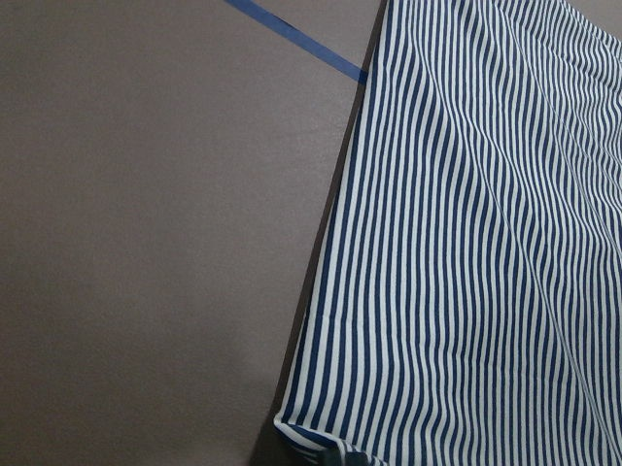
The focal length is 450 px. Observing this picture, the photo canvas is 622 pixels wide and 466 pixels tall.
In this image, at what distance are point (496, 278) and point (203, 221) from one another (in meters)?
0.172

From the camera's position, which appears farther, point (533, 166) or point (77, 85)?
point (533, 166)

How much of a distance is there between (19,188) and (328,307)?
5.20 inches

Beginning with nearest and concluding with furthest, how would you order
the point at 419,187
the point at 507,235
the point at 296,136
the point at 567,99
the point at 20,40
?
1. the point at 20,40
2. the point at 296,136
3. the point at 419,187
4. the point at 507,235
5. the point at 567,99

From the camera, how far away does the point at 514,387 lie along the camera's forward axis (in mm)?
249

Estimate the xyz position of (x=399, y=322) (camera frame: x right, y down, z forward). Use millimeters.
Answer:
(43, 43, 222)

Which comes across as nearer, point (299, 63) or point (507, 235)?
point (299, 63)

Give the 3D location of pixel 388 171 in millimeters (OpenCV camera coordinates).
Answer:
(42, -35, 247)

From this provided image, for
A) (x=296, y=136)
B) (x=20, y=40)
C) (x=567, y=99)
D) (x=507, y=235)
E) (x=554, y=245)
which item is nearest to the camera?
(x=20, y=40)

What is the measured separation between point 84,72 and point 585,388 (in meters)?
0.321

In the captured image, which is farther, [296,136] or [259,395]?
[296,136]

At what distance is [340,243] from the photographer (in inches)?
8.66

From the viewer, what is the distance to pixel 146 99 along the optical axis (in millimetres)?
197

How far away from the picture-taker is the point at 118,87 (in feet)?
0.633

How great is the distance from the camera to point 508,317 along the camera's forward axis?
0.854ft

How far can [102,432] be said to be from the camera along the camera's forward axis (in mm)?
157

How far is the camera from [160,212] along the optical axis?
0.613 feet

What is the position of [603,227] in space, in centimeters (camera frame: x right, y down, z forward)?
(21.3, -0.6, 33.0)

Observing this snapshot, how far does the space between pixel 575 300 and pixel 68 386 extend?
291mm

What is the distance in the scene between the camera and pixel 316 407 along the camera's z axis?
19.0cm

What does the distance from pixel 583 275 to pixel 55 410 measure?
31.1 centimetres

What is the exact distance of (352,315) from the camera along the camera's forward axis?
0.691 ft

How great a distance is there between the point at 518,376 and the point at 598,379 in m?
0.074
